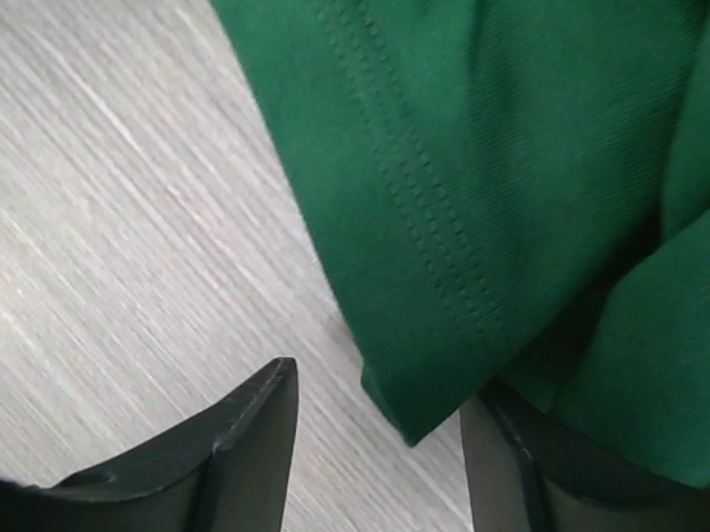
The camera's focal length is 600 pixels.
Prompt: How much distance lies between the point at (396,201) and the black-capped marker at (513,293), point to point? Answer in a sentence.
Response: I can't see the black-capped marker here.

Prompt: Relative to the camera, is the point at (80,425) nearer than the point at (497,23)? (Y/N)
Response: N

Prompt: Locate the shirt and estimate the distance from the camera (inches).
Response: (416,241), 4.2 inches

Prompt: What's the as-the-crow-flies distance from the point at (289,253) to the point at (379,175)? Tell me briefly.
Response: Somewhere around 2.6 inches.

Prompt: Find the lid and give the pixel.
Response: I don't see any lid in this image.

